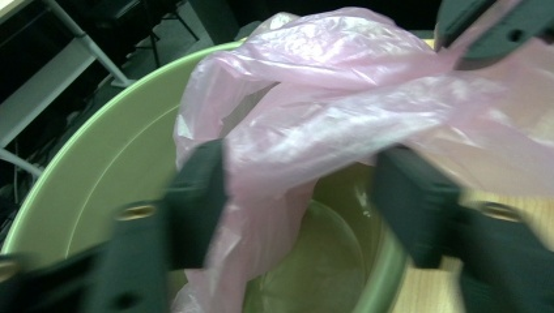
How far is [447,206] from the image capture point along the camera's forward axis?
0.064 m

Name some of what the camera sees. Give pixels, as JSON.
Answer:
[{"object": "bag", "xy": [314, 131]}]

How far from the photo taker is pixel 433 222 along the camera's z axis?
0.216 ft

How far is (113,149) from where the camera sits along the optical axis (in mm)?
211

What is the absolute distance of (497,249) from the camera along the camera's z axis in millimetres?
53

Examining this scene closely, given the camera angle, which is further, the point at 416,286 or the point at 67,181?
the point at 416,286

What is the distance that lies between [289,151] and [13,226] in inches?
6.74

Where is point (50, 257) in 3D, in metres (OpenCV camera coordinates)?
(-0.133, 0.060, 0.165)

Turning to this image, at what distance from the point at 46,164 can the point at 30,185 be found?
0.474 feet

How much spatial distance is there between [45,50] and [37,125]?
0.442 metres

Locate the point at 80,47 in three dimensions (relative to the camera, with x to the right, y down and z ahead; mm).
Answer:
(-1190, -661, 1699)

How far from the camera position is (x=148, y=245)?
0.179 ft

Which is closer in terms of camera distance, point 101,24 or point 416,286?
point 416,286

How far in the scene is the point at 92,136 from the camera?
0.656 ft

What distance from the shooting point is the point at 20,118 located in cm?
147.3

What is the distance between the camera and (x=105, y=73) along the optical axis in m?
1.955

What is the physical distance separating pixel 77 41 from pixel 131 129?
196.3 cm

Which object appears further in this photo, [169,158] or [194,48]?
[194,48]
